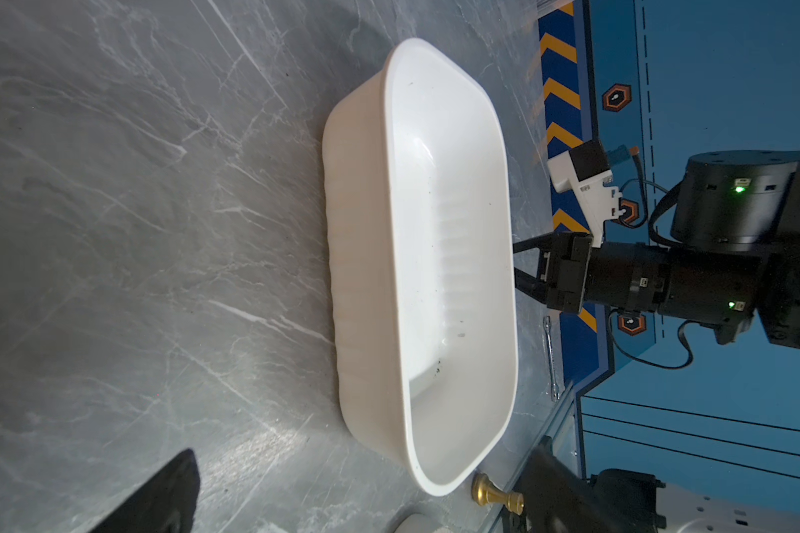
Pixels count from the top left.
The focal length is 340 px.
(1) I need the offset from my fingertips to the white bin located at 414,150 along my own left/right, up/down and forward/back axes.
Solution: 4.4 cm to the right, 5.0 cm up, 24.3 cm forward
